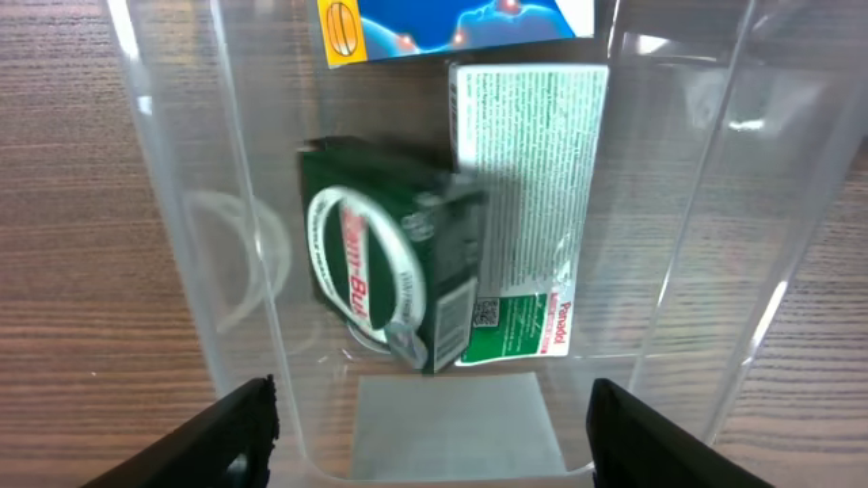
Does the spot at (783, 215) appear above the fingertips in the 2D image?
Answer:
Yes.
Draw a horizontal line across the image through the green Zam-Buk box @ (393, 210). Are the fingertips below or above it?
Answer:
The fingertips appear below the green Zam-Buk box @ (393, 210) in the image.
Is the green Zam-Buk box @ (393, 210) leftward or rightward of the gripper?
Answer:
The answer is left.
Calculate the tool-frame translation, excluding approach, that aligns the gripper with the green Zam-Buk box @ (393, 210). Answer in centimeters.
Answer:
You'd move 1.2 centimeters to the left and 2.2 centimeters up.
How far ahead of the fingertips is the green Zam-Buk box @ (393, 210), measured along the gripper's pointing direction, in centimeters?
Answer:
I'd say 5.5 centimeters.
